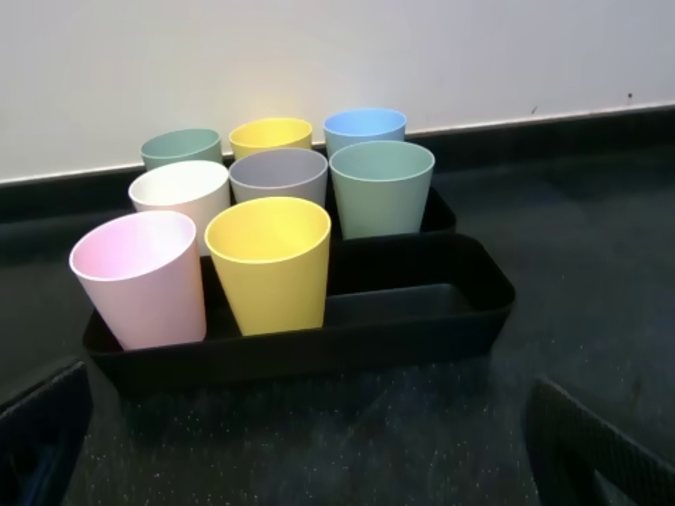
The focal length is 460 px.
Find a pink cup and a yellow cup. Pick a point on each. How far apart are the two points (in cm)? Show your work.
Pink cup: at (134, 257), depth ≈ 29.8 cm
Yellow cup: at (269, 234), depth ≈ 30.2 cm
Difference in the image plane ≈ 9.0 cm
Depth difference = 30.2 − 29.8 = 0.4 cm
Distance = √(difference in the image plane² + depth difference²) = √(9.0² + 0.4²) = 9.0 cm
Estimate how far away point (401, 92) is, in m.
0.461
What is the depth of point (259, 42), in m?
0.430
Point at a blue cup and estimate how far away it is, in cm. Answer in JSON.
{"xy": [378, 121], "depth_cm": 41.3}
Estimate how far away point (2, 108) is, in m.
0.455
